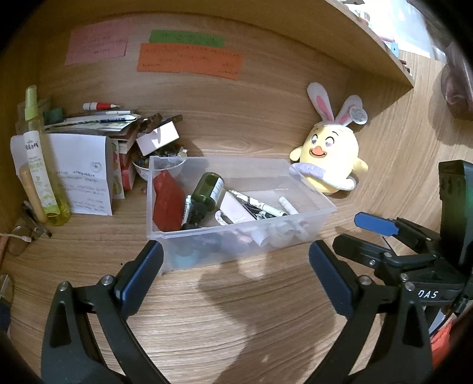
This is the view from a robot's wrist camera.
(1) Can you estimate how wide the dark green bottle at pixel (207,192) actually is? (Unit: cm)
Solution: about 4.0cm
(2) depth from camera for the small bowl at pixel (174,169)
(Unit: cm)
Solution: about 28.8cm
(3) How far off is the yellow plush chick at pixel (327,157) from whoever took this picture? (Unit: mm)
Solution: about 361mm
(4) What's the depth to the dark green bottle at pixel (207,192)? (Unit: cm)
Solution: about 26.9cm
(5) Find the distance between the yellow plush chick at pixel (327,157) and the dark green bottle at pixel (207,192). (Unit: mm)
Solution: about 272mm
